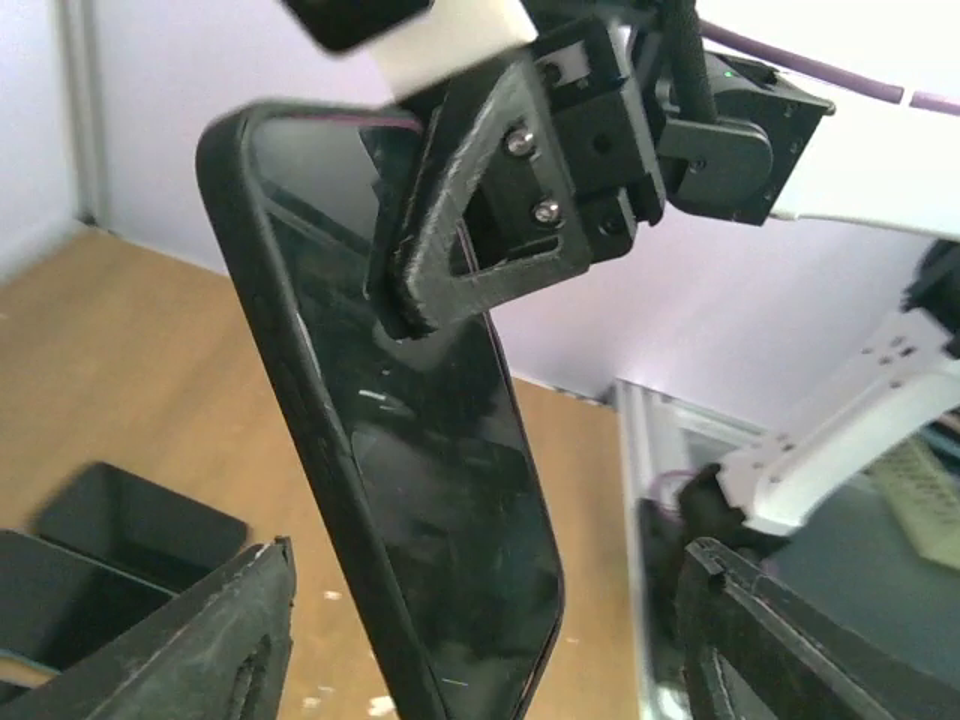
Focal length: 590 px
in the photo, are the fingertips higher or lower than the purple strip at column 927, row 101 Lower.
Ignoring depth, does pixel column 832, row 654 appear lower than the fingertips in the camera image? Yes.
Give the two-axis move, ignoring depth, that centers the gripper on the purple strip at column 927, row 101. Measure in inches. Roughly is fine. Right by 9 inches; up by 3 inches.
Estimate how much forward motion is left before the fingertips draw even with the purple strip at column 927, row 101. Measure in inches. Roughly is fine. 10 inches.
